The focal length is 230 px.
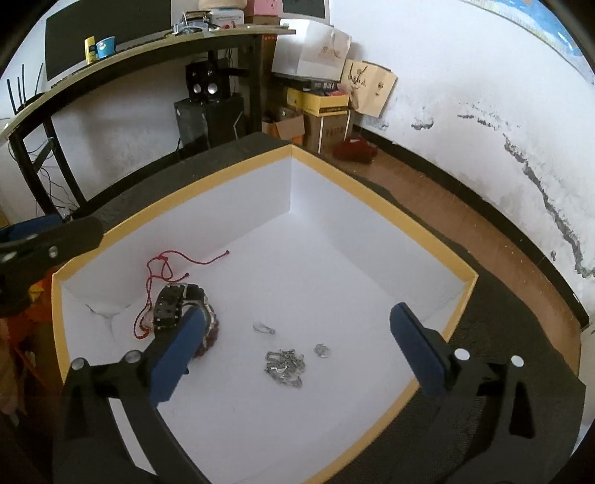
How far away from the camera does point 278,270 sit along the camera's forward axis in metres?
0.27

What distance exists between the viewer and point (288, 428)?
0.16 metres

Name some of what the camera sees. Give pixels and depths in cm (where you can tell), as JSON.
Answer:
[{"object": "black desk", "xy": [149, 56]}, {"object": "black watch", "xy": [174, 305], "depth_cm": 16.4}, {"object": "red cord", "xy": [159, 275]}, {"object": "bead bracelet", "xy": [210, 334]}, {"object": "silver chain", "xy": [285, 366]}, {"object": "yellow-rimmed white box", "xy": [390, 215], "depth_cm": 19.6}]

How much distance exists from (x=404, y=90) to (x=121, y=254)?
155.5cm

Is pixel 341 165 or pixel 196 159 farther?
pixel 341 165

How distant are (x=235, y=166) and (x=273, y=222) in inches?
4.36

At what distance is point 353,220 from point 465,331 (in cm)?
21.2

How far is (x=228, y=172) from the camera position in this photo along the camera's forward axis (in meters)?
0.22

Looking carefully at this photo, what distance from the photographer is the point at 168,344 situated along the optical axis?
0.07 meters

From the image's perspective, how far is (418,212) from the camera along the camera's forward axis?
1.06 m

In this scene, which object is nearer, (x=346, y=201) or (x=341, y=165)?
(x=346, y=201)

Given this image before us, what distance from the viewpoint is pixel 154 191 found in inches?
14.05

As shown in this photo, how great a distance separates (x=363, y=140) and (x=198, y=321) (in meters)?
1.47

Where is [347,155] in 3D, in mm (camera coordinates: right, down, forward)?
(294, -536, 1288)

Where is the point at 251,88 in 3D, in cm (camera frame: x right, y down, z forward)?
(-18.8, -61.1, 73.0)

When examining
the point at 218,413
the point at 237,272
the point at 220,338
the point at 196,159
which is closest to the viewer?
the point at 218,413

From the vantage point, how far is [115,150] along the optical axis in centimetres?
84.2

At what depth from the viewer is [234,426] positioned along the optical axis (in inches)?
6.04
